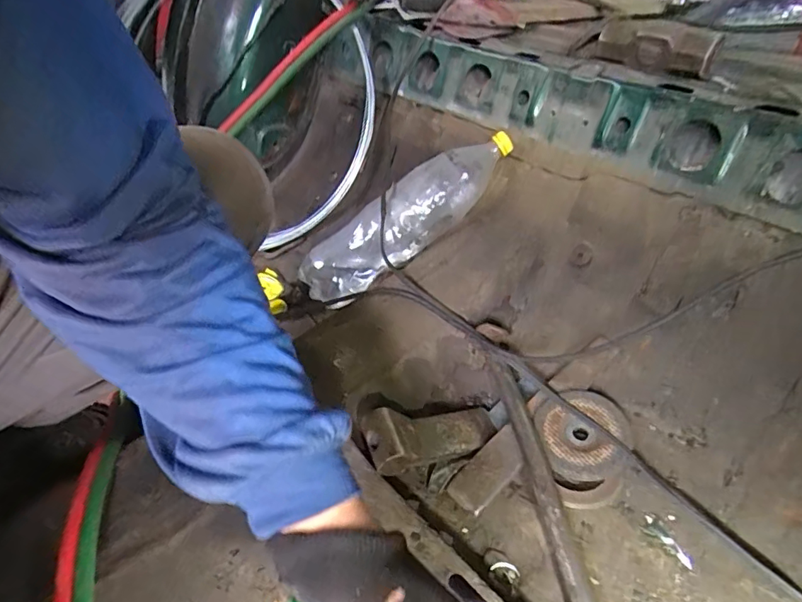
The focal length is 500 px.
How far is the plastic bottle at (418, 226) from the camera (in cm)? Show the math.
Edges: (309, 293), (511, 139)
Physical span ~ 34.7 cm
Apparent span = sqrt((511 - 309)**2 + (293 - 139)**2) = 254 px
Distance from the camera = focal length * physical span / apparent span = 500 * 34.7 / 254 = 68.3 cm
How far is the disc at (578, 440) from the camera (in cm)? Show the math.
Edges: (539, 434), (631, 434)
Physical span ~ 9.5 cm
Apparent span = 631 - 539 = 92 px
Distance from the camera = focal length * physical span / apparent span = 500 * 9.5 / 92 = 51.6 cm
